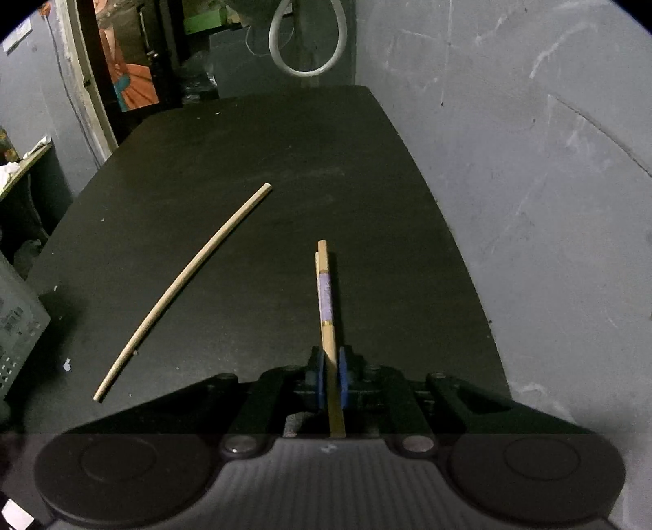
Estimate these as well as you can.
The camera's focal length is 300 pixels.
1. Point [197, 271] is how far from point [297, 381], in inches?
6.5 in
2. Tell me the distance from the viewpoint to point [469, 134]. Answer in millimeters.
199 mm
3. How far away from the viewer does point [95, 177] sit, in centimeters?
36.9 cm
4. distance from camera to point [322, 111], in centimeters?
42.4 cm
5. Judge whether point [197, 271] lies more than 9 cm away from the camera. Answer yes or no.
yes
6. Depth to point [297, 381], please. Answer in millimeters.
98 mm
